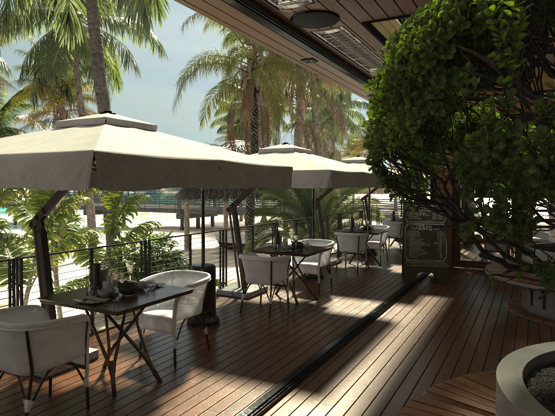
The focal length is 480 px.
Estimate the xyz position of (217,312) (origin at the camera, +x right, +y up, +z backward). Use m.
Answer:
(-0.81, -1.51, -6.40)

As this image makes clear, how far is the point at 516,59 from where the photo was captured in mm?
1091

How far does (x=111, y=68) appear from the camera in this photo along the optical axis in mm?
28381

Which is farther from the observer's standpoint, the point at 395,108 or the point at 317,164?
the point at 317,164

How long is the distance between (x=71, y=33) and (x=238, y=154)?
1300 cm

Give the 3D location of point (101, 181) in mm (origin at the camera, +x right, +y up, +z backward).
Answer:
(-950, 95, -2588)

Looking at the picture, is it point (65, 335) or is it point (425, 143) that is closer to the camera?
point (425, 143)

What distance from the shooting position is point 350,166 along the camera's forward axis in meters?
7.17

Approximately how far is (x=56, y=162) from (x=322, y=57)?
285 cm

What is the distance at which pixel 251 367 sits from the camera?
4457 mm

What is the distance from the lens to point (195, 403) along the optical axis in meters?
3.71

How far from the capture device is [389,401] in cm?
378

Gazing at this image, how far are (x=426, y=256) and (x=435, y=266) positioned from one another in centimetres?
22

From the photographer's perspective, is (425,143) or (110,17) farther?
(110,17)

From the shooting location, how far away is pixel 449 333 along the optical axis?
5.50 metres

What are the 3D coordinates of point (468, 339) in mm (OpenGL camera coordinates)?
(2087, -1546, -5265)

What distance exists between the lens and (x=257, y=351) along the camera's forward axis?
4.88 metres

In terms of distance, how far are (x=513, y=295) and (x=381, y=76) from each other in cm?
688

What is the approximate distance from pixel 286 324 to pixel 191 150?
3028 mm

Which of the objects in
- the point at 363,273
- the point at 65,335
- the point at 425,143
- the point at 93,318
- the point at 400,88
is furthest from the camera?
the point at 363,273

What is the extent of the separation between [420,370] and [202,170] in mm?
2736

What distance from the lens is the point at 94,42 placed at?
43.0 feet

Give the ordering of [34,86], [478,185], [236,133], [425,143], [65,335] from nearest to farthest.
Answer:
[478,185]
[425,143]
[65,335]
[34,86]
[236,133]
